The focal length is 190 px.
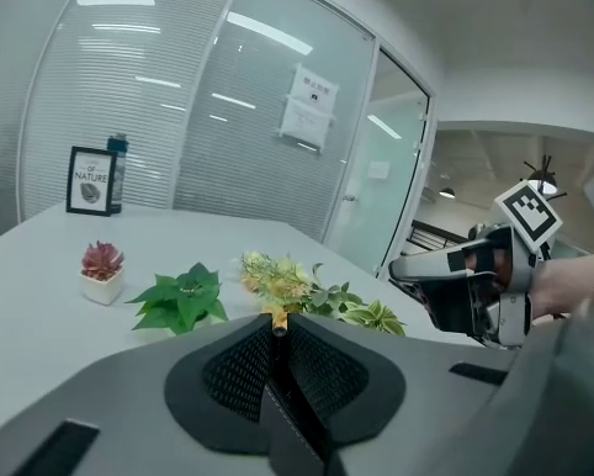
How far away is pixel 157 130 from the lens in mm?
712

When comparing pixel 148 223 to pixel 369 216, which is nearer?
pixel 148 223

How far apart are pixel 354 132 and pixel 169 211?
1.291m

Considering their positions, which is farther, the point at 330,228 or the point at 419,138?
the point at 419,138

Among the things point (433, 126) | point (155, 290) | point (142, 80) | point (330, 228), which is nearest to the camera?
point (155, 290)

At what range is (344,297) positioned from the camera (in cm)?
31.2

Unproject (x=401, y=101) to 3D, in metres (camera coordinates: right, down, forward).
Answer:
(1.127, -1.392, 1.544)

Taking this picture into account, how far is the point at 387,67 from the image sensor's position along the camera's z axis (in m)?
1.224

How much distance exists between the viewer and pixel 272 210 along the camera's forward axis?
1180 mm

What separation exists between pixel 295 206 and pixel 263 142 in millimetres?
464

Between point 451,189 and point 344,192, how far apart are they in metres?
4.438

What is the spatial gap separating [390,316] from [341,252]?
1.889m

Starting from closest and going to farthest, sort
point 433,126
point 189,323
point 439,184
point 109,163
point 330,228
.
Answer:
point 189,323
point 109,163
point 330,228
point 433,126
point 439,184

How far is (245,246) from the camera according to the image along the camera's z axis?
0.542 meters

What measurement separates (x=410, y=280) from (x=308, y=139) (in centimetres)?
114.1

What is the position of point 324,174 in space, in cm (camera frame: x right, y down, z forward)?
(19.8, -44.0, 124.8)

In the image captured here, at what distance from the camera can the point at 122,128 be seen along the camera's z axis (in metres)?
0.624

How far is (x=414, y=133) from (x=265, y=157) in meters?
1.658

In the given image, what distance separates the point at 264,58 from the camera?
0.796 meters

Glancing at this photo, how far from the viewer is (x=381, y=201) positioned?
73.87 inches

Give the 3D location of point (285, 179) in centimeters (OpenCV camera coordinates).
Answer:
(-7.1, -37.1, 113.9)

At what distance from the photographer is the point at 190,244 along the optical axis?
441mm
